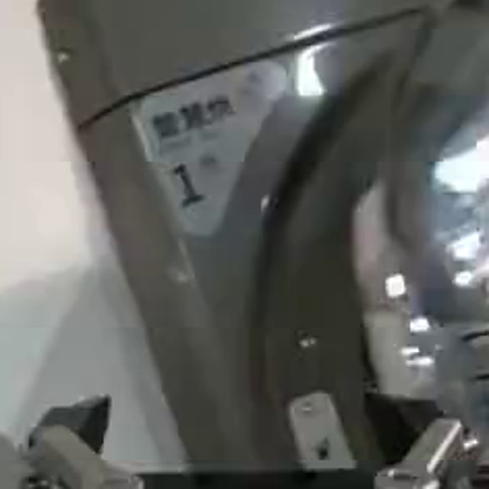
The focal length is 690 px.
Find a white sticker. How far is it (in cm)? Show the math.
Location: (199, 121)
Opposite edges: (140, 102), (246, 155)
Size in the image = √((246 − 140)² + (155 − 102)²) = 119 px
Physical size ≈ 9.0 cm
Distance from the camera = focal length × physical size ÷ size in the image = 690 × 9.0 ÷ 119 = 52.2 cm
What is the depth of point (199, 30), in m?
0.545
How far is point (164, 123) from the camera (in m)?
0.515
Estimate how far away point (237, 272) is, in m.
0.493
